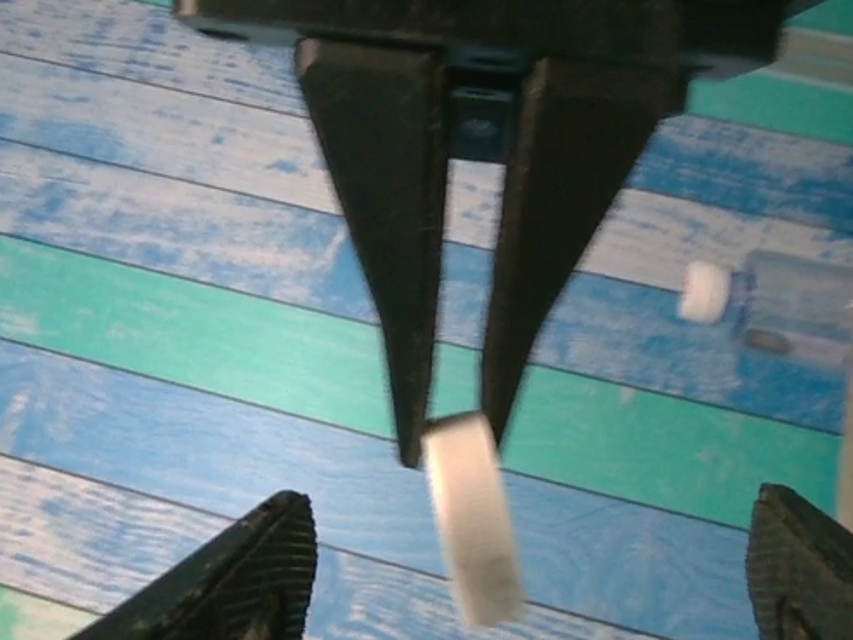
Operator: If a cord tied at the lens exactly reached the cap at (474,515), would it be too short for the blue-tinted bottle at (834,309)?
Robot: Yes.
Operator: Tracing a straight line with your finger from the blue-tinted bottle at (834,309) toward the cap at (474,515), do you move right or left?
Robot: Left.
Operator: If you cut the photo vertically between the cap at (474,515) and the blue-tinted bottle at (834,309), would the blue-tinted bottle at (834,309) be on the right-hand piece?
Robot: Yes.
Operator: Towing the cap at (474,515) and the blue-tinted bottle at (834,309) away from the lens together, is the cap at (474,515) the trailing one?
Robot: Yes.
